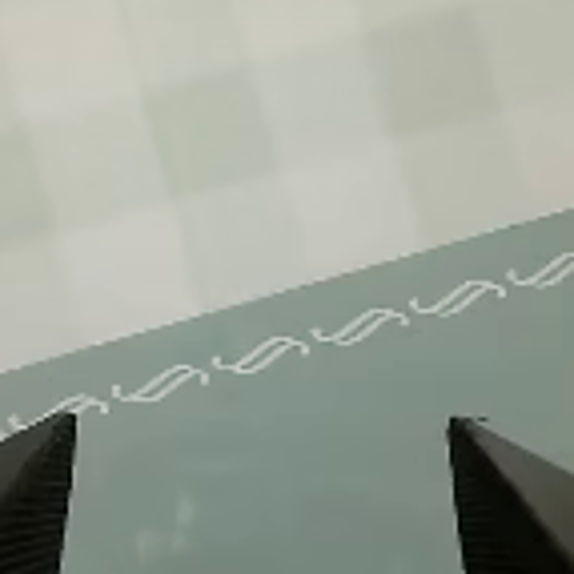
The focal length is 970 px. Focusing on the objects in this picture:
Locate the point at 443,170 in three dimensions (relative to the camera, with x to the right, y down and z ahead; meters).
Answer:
(0.053, -0.040, 0.329)

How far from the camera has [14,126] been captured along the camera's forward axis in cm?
31.9

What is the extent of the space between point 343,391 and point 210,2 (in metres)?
0.14

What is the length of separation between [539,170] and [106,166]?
14.7 centimetres

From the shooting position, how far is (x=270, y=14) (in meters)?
0.33

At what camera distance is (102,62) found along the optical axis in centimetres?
32.2

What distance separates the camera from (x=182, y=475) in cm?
31.9

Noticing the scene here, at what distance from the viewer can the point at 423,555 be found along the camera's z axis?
0.32m

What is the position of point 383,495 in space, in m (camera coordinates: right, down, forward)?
(0.032, 0.070, 0.324)

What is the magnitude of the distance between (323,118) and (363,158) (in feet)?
0.06

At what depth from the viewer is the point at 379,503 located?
32.4cm

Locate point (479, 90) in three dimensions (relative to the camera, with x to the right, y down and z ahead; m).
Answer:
(0.066, -0.067, 0.331)

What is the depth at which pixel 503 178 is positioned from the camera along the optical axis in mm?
331

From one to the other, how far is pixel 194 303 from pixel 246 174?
0.152 feet

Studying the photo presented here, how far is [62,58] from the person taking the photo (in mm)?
321

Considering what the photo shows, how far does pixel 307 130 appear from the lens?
326mm

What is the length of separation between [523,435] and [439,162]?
97mm

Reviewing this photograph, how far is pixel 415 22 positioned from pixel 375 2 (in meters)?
0.01
